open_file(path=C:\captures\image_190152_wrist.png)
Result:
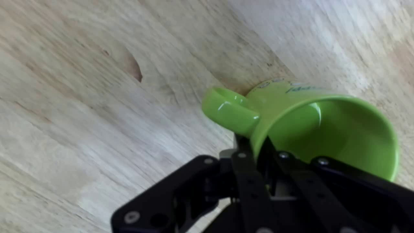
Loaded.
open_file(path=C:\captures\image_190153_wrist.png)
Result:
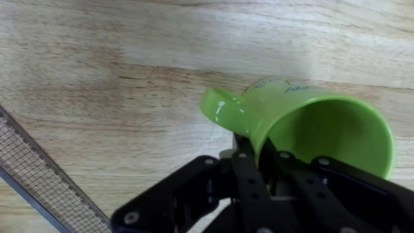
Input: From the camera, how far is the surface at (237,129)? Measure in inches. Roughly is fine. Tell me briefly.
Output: Depth: 6 inches.
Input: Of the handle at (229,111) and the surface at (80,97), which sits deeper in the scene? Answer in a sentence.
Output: That would be the surface at (80,97).
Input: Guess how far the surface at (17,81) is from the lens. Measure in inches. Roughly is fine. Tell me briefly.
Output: 8 inches, roughly.
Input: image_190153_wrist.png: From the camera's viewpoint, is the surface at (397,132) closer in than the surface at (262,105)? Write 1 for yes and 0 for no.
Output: 0
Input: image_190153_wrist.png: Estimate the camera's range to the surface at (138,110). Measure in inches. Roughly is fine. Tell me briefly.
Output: 9 inches, roughly.
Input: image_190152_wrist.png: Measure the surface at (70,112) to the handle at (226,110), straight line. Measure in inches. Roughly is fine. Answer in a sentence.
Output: I'd say 6 inches.
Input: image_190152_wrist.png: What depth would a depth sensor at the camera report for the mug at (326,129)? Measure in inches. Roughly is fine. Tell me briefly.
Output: Somewhere near 8 inches.
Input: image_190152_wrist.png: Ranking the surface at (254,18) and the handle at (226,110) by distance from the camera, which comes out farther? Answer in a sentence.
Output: The surface at (254,18) is the farther one.
